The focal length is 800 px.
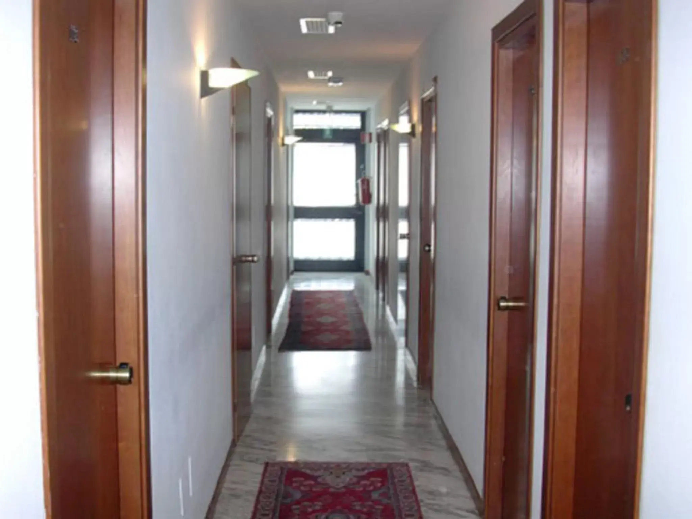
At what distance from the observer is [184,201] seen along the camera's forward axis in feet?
10.0

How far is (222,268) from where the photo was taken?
4090 mm

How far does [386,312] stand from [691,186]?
7.73 meters

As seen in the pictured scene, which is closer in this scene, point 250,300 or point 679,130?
point 679,130

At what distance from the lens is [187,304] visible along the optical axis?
10.2 feet

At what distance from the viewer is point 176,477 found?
289cm

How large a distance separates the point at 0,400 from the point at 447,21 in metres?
4.22

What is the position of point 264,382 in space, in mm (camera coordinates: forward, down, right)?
(6059, 931, -619)

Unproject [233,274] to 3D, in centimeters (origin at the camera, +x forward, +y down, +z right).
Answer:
(448, 8, -63)

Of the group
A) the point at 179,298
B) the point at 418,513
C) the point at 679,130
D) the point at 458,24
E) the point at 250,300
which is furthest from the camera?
the point at 250,300

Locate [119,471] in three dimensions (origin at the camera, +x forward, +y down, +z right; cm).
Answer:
(233, 61, -66)

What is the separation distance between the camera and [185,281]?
10.1 feet

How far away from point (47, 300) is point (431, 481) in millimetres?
2998

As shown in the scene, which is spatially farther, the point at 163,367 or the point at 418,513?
the point at 418,513

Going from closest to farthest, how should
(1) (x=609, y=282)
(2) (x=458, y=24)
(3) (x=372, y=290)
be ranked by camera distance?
(1) (x=609, y=282)
(2) (x=458, y=24)
(3) (x=372, y=290)

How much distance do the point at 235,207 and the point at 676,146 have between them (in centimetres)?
318

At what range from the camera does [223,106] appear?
412 cm

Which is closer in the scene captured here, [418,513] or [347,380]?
[418,513]

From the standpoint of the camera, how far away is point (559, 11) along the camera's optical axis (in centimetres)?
252

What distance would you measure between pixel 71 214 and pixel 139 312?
527mm

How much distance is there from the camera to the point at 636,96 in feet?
7.20

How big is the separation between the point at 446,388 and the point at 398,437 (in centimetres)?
41

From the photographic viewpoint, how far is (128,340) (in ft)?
7.54
